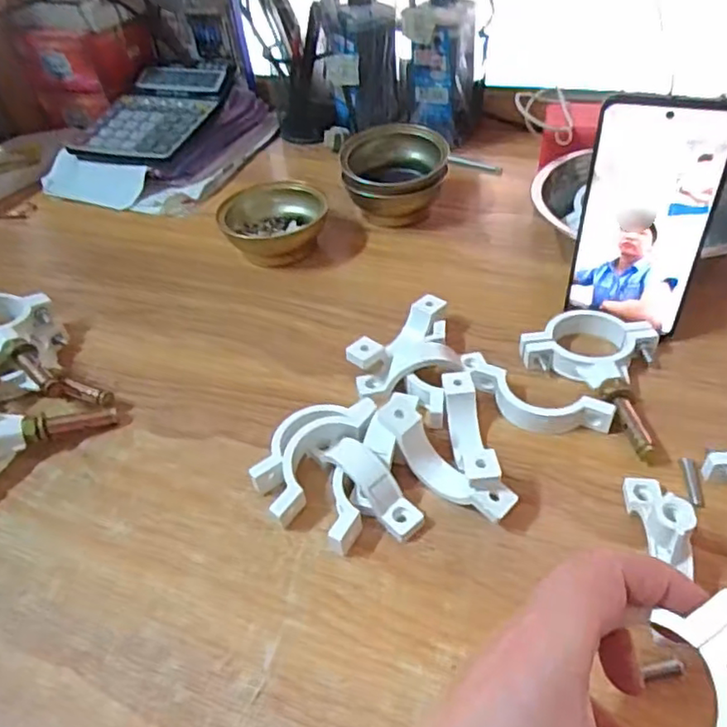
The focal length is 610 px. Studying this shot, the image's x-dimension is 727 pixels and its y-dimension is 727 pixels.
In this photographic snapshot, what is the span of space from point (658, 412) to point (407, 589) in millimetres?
199

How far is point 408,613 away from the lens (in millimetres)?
307

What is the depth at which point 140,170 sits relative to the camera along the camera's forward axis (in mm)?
656

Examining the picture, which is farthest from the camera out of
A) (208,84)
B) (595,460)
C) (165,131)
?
(208,84)

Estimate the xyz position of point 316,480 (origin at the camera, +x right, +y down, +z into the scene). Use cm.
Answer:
(-2.8, 7.1, 37.0)

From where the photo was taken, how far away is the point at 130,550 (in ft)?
1.149

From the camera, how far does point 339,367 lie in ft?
1.464

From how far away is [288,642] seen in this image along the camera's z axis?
0.302 meters

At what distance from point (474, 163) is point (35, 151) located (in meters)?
0.507

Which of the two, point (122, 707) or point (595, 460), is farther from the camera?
point (595, 460)

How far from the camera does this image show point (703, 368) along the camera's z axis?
1.350 ft

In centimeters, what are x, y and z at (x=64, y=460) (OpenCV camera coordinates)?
(-19.6, 6.4, 40.3)

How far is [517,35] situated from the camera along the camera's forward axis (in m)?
0.640

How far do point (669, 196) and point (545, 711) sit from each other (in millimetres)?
316

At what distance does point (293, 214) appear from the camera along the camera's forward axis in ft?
1.893

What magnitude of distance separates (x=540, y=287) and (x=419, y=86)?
302 millimetres

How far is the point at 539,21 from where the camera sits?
629mm

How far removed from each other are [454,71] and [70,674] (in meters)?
0.612

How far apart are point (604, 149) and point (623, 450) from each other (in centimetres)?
18.4

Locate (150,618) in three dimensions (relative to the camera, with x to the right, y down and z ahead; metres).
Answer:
(-0.110, 0.132, 0.318)

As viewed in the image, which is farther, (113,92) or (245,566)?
(113,92)

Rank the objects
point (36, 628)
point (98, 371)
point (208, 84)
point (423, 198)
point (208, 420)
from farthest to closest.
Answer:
point (208, 84), point (423, 198), point (98, 371), point (208, 420), point (36, 628)

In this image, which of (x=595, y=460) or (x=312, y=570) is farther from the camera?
(x=595, y=460)
